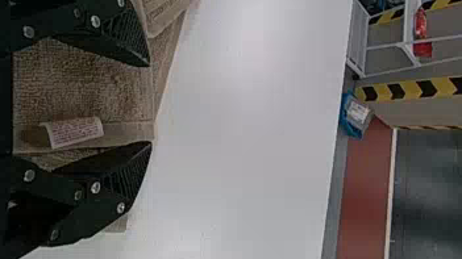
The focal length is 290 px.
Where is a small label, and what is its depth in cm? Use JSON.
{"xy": [74, 132], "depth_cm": 17.4}
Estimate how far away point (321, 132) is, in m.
0.383
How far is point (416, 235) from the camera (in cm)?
307.2
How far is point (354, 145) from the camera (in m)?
2.180
